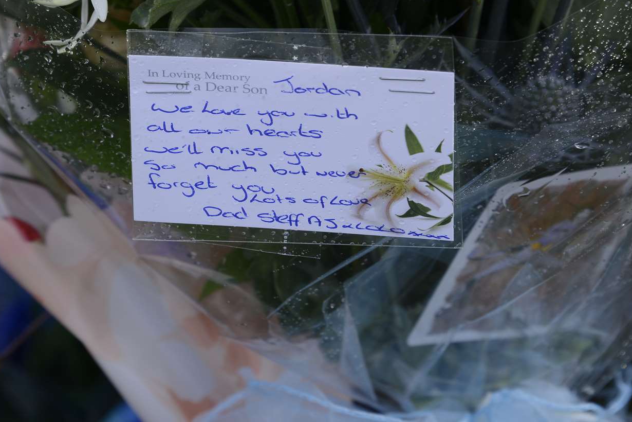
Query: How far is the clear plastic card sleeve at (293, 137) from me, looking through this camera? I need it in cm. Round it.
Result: 34
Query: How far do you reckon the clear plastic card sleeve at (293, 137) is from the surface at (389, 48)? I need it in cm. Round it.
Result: 4
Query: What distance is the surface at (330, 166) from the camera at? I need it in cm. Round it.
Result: 35
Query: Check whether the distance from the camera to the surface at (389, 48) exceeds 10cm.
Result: yep
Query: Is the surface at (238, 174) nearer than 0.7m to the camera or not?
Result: yep
